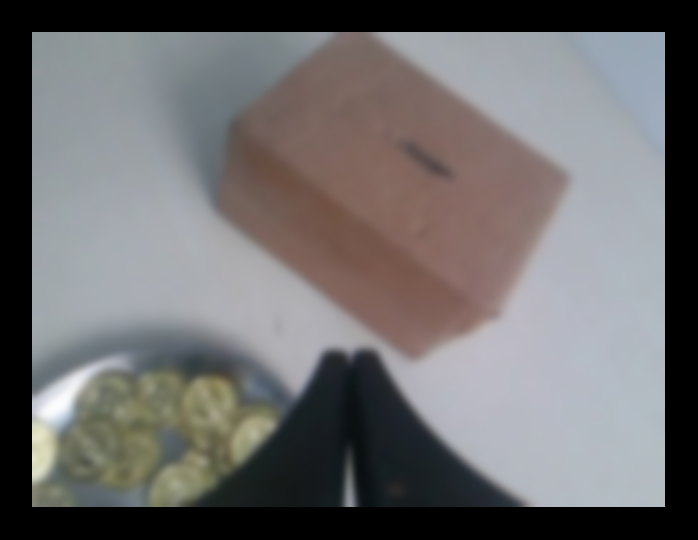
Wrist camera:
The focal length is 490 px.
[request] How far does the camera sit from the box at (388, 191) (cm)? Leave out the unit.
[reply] 28.9
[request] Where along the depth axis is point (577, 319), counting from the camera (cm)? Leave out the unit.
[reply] 42.6
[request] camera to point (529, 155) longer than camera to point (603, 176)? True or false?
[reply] False
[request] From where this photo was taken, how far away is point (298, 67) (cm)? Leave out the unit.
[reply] 31.3
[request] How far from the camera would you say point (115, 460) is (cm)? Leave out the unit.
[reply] 27.8
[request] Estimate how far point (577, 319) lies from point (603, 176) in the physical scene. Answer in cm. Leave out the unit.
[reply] 18.4
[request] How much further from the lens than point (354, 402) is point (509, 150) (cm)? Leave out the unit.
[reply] 23.3
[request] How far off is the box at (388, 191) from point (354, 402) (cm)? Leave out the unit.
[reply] 20.3
